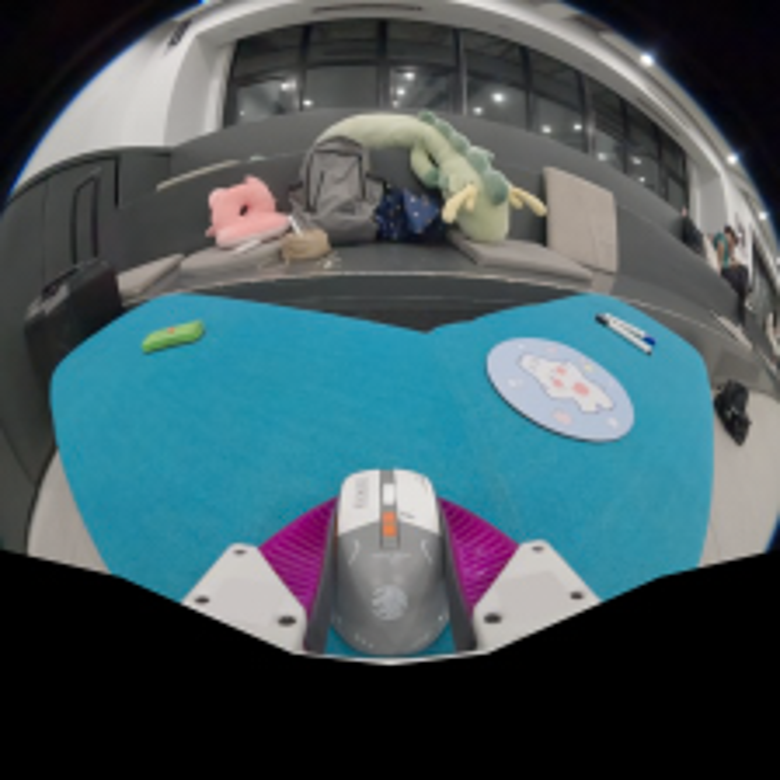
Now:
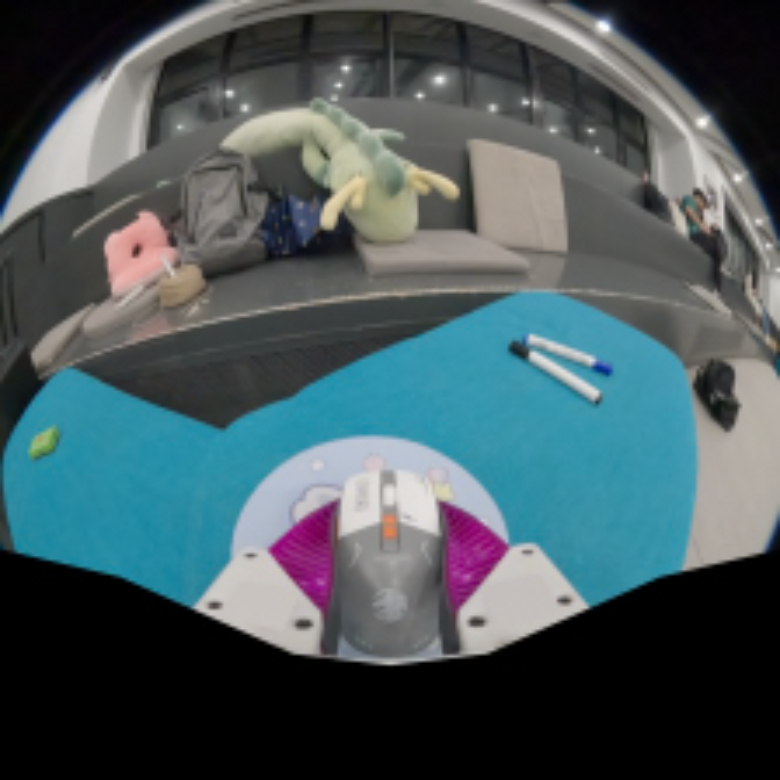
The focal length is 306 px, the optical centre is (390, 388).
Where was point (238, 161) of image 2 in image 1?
[357, 150]
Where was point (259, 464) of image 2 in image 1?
[474, 346]
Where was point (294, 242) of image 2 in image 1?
[406, 229]
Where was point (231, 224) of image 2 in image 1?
[351, 203]
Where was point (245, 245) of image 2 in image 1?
[365, 223]
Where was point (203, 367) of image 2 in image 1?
[340, 311]
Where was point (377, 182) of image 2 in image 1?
[485, 193]
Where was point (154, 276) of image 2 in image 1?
[273, 233]
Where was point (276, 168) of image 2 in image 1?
[385, 164]
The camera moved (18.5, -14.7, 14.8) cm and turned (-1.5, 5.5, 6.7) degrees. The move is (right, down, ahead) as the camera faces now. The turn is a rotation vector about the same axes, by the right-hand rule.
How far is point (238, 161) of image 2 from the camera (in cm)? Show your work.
In image 1: (357, 150)
Lens distortion: too large to triangulate
Depth by eye ~ 67.0 cm
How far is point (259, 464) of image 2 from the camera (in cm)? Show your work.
In image 1: (474, 346)
Lens distortion: too large to triangulate
Depth by eye ~ 25.3 cm
